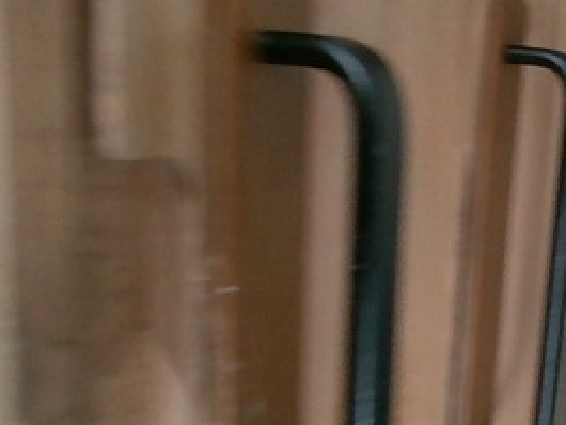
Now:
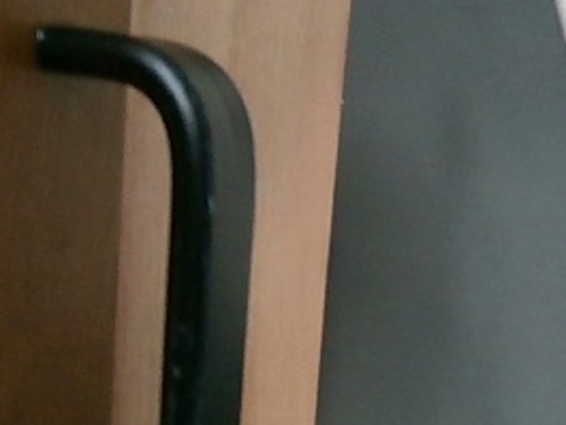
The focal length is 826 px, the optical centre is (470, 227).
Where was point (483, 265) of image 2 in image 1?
out of view
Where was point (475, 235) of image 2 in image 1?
out of view
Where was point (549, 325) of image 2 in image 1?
out of view
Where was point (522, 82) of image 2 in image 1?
out of view
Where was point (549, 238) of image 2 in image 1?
out of view
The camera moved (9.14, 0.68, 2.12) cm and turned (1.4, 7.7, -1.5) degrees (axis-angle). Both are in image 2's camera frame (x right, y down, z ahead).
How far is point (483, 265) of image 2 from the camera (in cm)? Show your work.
In image 1: out of view, so can't triangulate
Depth by eye: about 40.0 cm
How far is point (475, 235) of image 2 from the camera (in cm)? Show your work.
In image 1: out of view, so can't triangulate
Depth by eye: about 40.0 cm
